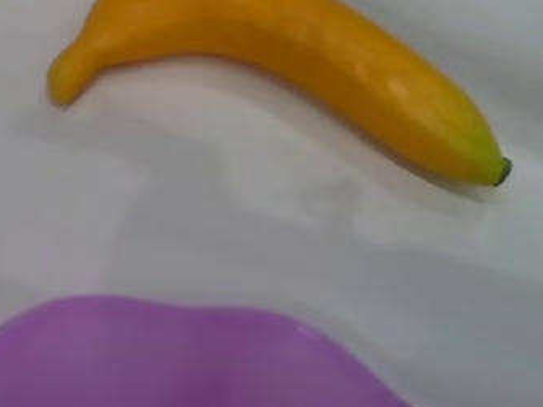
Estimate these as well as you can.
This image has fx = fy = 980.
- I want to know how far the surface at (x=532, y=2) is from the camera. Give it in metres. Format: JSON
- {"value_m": 0.441}
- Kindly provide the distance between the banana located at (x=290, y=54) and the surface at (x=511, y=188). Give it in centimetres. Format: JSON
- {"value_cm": 10.0}
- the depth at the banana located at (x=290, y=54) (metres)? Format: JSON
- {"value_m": 0.366}
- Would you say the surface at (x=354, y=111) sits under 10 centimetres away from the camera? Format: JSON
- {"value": false}
